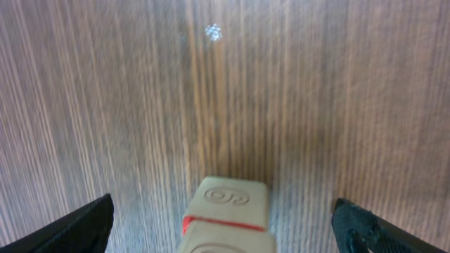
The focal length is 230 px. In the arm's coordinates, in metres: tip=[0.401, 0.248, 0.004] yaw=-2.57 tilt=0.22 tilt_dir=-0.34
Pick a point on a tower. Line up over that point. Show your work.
Tower: pixel (225, 200)
Where the gripper would land: (222, 209)
Offset right in the image ≈ 0.002 m
Offset up in the image ≈ 0.006 m
Image right, in the arm's axes = (cos(yaw), sin(yaw)) = (cos(-2.57), sin(-2.57)) = (-0.841, -0.541)
Image up, in the arm's axes = (-sin(yaw), cos(yaw)) = (0.541, -0.841)
Move = offset right * image right + offset up * image up = 0.002 * (-0.841, -0.541) + 0.006 * (0.541, -0.841) = (0.002, -0.006) m
Target = tip + move = (0.401, 0.248) + (0.002, -0.006) = (0.403, 0.242) m
Length of the move = sqrt(0.002^2 + (-0.006)^2) = 0.006 m
Lined up to begin with (within 0.02 m)? 0.006 < 0.02, so yes
